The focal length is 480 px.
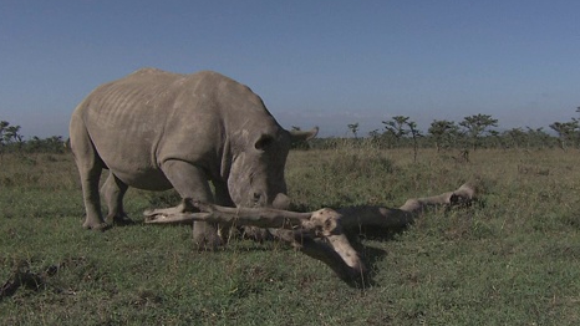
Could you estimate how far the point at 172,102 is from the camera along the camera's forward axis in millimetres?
6470

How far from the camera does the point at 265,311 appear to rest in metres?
4.05

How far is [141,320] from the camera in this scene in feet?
12.7

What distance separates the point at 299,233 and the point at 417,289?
1.26 meters

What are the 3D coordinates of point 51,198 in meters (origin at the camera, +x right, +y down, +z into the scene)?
(-5.09, 0.77, 10.65)

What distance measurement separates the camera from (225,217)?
4519 mm

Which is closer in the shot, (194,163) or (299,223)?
(299,223)

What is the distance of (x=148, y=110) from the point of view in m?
6.60

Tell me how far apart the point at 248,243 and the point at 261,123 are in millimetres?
1569

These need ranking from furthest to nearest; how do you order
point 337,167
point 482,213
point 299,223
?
point 337,167 > point 482,213 > point 299,223

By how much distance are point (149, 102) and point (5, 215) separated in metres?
3.98

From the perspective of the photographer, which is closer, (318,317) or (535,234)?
(318,317)

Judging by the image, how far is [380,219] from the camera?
6.47 metres

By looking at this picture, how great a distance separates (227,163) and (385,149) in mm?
12541

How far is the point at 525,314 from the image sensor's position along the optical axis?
3.90 meters

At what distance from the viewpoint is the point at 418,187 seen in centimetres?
1029

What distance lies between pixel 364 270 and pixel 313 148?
32.1 meters

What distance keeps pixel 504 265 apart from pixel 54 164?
71.4 feet

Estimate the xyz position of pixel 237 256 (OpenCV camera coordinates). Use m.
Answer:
(-0.59, 1.06, 5.44)

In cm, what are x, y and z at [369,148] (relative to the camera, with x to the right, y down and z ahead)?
(223, -40, 1344)

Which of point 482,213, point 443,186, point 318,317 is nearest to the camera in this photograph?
point 318,317

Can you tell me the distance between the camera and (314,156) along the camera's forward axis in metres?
23.9

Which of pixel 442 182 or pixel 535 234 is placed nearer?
pixel 535 234
